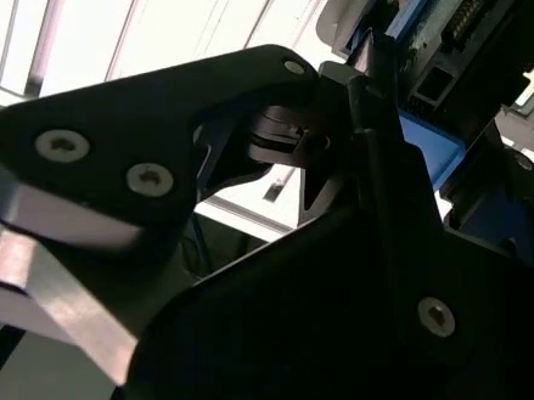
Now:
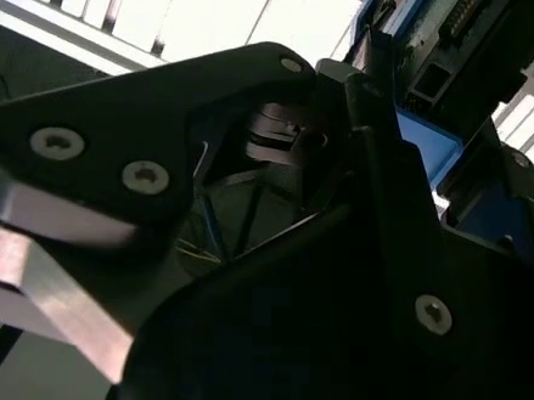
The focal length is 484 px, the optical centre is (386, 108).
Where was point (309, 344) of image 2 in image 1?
on the gripper
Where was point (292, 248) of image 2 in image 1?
on the gripper
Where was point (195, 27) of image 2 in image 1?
hidden
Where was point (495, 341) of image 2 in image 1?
on the gripper
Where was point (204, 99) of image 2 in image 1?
on the gripper
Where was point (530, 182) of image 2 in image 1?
on the gripper
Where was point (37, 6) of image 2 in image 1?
out of view
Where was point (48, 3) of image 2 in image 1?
out of view
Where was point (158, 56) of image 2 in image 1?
hidden
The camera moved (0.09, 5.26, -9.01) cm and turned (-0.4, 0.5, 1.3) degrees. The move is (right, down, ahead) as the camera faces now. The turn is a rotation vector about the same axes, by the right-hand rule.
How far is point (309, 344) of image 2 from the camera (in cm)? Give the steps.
Match in image 1: it moves with the camera, so can't triangulate
Depth by eye: about 6.4 cm
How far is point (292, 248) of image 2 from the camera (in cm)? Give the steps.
Match in image 1: it moves with the camera, so can't triangulate
Depth by eye: about 7.6 cm
